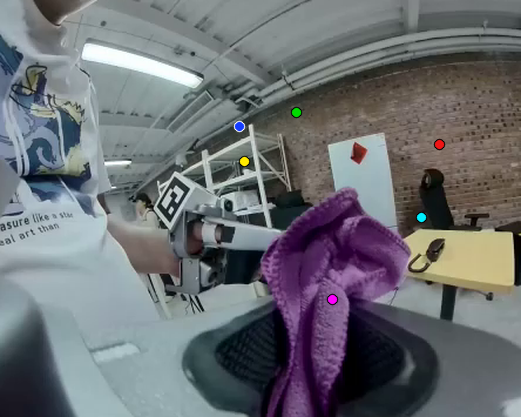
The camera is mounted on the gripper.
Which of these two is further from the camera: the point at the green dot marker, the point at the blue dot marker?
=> point at the blue dot marker
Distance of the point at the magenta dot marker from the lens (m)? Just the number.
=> 0.09
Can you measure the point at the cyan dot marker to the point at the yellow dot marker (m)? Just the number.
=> 2.61
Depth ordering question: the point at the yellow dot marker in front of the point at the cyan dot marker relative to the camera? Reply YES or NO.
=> NO
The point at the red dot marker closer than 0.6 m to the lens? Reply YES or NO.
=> NO
